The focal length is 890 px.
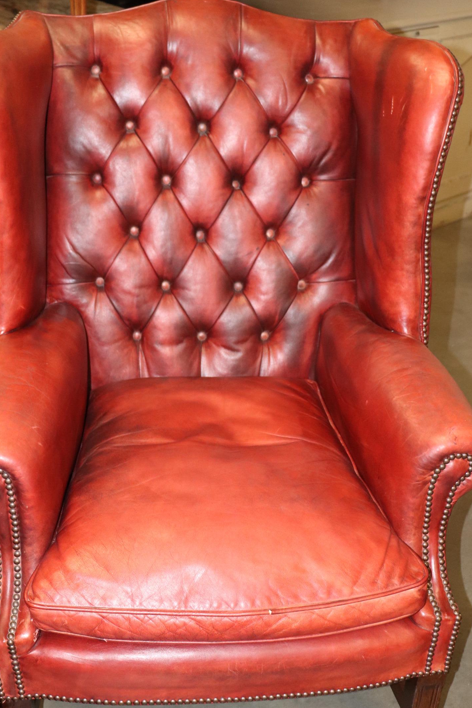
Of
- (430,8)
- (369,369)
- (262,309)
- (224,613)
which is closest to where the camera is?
(224,613)

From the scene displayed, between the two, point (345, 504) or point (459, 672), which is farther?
point (459, 672)

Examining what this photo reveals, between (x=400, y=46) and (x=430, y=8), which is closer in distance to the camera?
(x=400, y=46)

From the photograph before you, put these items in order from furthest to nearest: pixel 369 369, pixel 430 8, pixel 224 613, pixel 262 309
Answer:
pixel 430 8
pixel 262 309
pixel 369 369
pixel 224 613

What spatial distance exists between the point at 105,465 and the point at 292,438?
0.31 meters

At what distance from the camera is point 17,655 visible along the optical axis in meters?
1.18

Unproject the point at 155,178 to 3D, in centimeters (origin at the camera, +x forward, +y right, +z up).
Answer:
(161, -14, 31)

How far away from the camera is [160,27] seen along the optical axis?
5.19ft

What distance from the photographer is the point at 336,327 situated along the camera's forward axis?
159 cm

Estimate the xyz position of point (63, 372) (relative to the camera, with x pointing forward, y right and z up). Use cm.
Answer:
(137, -27, -3)

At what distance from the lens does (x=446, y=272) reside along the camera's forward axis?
3.17 metres

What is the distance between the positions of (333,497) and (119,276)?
1.94 ft

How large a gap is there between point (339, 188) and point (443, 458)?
632mm

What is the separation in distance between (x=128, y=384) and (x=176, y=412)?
0.16 metres

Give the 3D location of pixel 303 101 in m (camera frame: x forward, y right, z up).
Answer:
(1.62, 0.12, 0.45)

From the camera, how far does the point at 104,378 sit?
1.65 metres

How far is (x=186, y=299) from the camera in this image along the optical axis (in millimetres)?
1651

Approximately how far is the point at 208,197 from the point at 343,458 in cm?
54

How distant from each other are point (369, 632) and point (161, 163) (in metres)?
0.88

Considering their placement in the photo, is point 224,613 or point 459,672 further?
point 459,672

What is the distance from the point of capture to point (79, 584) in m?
1.15

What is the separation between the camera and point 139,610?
114cm

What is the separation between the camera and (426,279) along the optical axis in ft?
4.92
